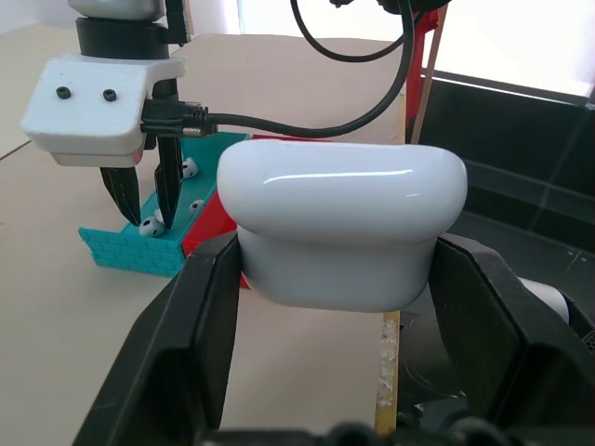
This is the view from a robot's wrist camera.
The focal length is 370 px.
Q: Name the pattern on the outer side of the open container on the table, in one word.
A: Brick
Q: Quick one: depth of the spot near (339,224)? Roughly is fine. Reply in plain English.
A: Around 0.07 metres.
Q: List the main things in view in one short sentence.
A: A glossy white object held in black gripper fingers, another white and black robot gripper with a cable, a teal container holding small black and white balls, a red item and a pale table are in view.
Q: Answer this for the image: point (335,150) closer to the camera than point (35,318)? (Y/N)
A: Y
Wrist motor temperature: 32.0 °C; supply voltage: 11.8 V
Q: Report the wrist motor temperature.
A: 32.0 °C
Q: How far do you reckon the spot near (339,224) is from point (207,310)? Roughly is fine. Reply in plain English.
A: Just about 0.03 metres.
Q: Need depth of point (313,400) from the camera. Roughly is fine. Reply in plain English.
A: Roughly 0.18 metres.
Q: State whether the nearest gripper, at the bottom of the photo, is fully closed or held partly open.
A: Held partly open, gripping something
